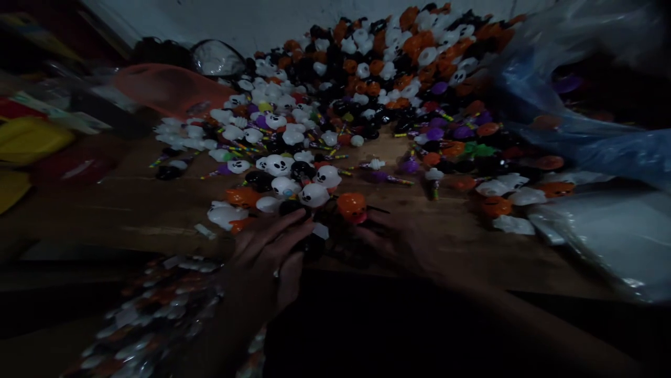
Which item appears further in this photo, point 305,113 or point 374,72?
point 374,72

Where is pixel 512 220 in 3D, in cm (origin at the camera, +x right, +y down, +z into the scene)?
(27.4, 6.8, 26.0)

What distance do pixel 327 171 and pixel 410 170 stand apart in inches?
7.40

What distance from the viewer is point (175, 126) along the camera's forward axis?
0.46 metres

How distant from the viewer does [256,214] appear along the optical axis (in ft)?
0.76

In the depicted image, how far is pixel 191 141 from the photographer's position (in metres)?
0.37

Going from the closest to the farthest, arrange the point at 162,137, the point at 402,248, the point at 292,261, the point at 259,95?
the point at 292,261, the point at 402,248, the point at 259,95, the point at 162,137

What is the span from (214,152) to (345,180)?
1.026 ft

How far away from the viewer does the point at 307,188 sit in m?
0.20

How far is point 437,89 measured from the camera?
15.08 inches

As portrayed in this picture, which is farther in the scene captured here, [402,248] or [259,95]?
[259,95]

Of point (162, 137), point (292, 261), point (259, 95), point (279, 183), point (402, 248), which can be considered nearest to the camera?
point (292, 261)

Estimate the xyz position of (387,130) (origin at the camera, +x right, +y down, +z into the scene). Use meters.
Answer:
(0.121, -0.193, 0.416)

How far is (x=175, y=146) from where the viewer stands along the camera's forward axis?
1.375 feet

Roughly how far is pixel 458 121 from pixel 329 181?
1.231 ft

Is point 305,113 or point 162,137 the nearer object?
point 305,113

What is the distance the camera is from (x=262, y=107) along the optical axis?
0.38 m

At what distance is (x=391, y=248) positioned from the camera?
0.19m

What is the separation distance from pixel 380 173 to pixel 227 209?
259 millimetres

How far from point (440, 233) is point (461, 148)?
9.09 inches

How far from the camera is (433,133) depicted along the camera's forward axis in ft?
1.13

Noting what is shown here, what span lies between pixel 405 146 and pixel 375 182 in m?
0.15

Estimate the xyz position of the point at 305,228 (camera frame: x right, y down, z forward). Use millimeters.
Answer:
(-32, 51, 156)
